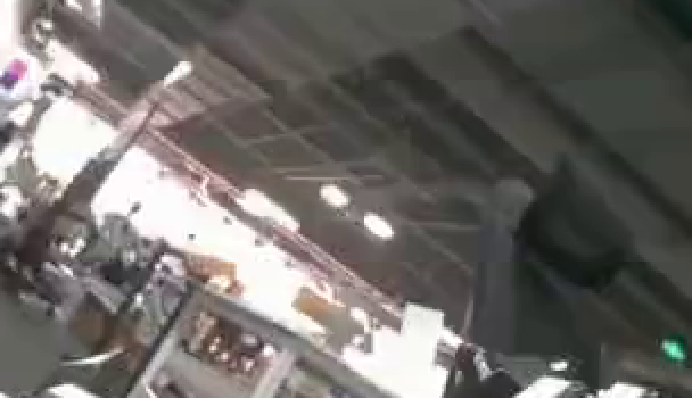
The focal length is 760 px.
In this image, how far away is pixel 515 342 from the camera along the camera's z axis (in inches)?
43.35

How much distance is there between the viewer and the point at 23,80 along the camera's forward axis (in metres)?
3.771

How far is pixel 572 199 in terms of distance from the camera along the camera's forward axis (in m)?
1.168

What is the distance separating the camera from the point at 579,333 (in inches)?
48.28

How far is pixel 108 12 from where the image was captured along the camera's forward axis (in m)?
7.795
